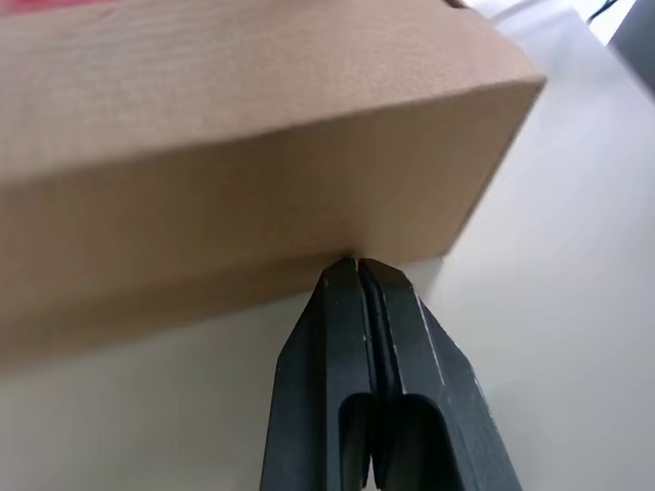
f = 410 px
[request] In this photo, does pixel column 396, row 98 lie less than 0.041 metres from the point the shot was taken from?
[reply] No
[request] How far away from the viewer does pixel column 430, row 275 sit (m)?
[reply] 0.117 metres
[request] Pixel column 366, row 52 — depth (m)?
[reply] 0.067 metres
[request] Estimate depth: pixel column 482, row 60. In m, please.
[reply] 0.068 metres
